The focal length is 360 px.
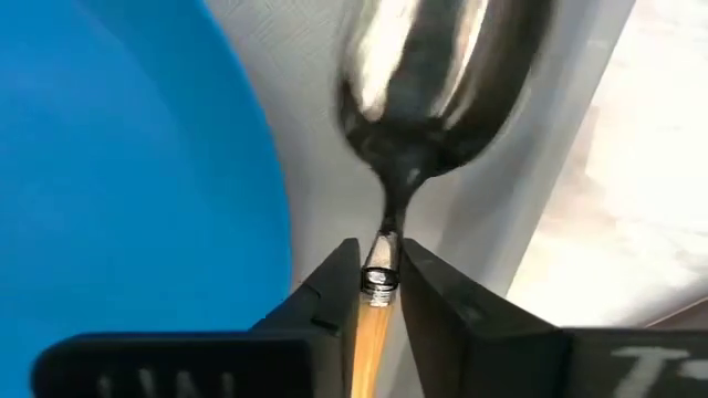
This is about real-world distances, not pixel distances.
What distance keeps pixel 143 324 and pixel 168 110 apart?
115 millimetres

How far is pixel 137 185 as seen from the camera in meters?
0.155

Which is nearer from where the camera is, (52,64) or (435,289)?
(435,289)

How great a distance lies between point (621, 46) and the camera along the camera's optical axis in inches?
4.17

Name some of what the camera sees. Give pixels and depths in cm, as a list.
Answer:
- bowl (133,177): 15.4 cm
- orange handle (375,304): 9.8 cm
- plate (112,166): 15.4 cm

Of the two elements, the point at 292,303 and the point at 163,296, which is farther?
the point at 163,296

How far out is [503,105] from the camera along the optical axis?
104 millimetres

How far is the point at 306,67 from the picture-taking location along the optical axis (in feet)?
0.420

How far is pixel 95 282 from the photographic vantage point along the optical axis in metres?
0.182

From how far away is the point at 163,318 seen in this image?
18.0cm

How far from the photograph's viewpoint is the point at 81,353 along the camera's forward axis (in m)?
0.035

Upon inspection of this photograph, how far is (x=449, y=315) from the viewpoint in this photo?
0.064 metres

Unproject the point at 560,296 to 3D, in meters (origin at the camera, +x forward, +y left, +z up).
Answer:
(0.140, -0.081, -0.039)

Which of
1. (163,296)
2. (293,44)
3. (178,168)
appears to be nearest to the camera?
(293,44)

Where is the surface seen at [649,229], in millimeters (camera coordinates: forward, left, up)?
(123, -102, -11)

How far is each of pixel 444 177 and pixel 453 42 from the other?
0.157 ft

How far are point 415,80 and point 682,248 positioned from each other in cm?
11.0

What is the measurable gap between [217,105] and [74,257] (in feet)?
0.387
